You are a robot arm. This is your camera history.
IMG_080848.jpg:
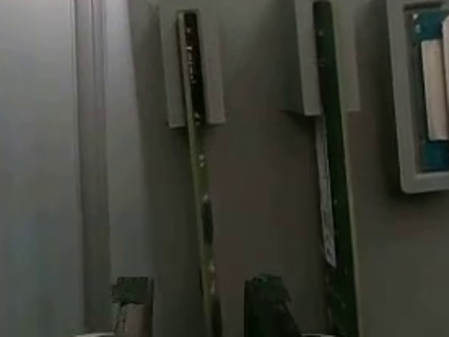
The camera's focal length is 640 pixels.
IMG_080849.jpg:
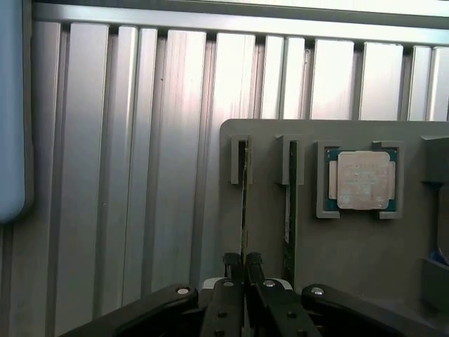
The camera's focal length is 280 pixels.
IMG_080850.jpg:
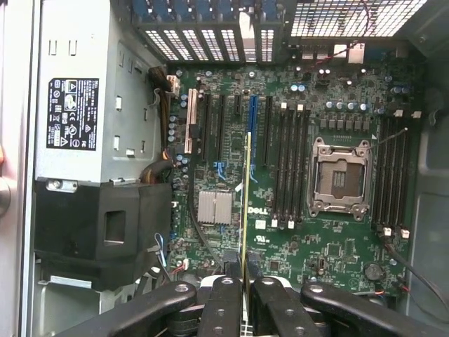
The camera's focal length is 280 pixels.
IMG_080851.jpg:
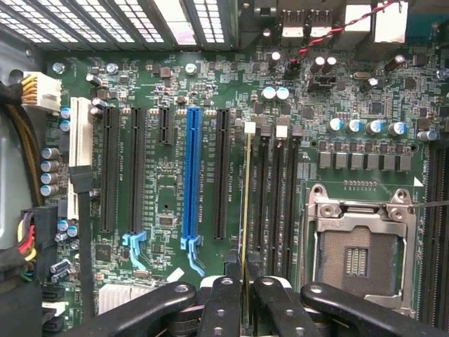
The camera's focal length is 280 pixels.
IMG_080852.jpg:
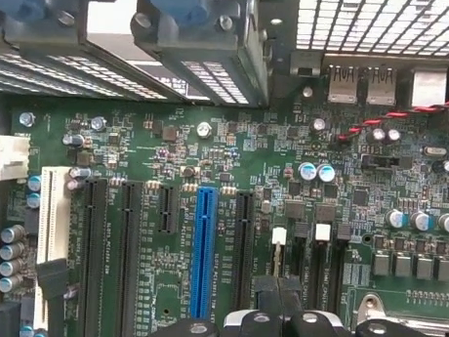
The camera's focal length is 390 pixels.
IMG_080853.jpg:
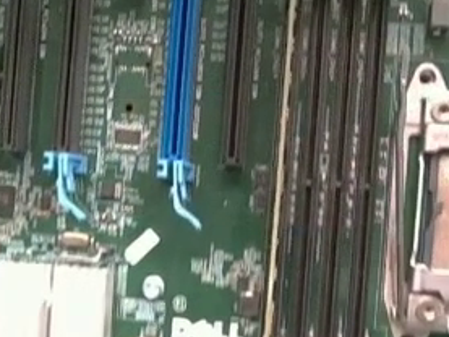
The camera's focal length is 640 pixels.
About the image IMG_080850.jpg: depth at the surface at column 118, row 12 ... 10.0 inches.
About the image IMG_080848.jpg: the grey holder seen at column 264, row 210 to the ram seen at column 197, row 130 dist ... 1.4 inches.
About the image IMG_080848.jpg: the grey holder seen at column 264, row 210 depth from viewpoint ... 7.8 inches.
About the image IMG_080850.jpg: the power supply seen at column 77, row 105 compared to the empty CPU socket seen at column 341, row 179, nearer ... The power supply.
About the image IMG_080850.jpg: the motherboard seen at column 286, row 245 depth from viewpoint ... 14.4 inches.
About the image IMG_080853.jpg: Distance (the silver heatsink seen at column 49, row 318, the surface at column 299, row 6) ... 5.7 inches.
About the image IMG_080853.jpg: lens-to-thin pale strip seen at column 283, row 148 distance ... 9.0 inches.
